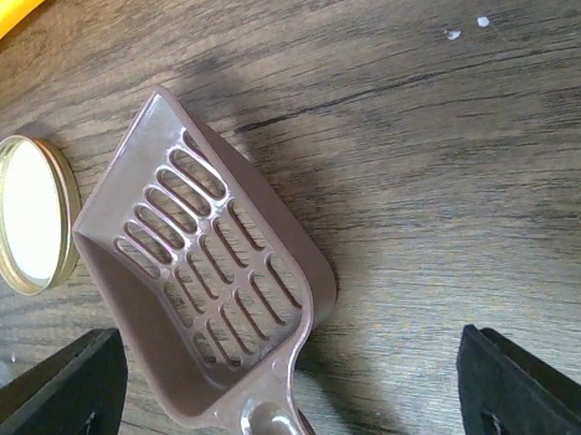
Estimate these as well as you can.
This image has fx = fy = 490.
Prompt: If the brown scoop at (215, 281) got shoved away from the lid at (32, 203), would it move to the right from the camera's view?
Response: yes

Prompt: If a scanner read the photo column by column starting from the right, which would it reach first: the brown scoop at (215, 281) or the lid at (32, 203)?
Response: the brown scoop

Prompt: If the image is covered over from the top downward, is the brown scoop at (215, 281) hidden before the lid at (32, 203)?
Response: no

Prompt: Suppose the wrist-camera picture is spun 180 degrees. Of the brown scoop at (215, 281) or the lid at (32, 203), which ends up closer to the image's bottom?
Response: the lid

